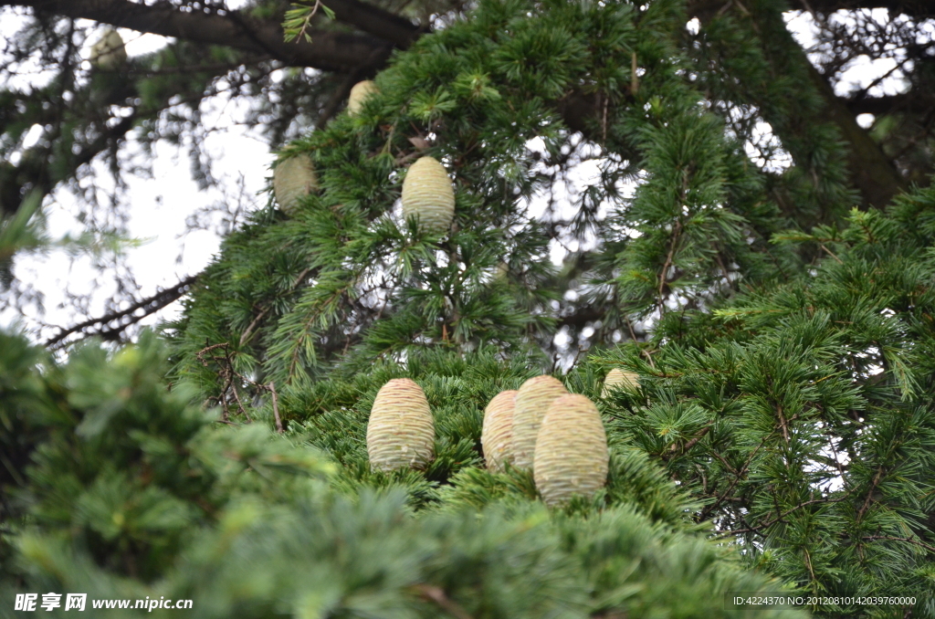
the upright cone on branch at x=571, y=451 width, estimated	0.2 ft
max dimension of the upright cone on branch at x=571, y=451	0.3 ft
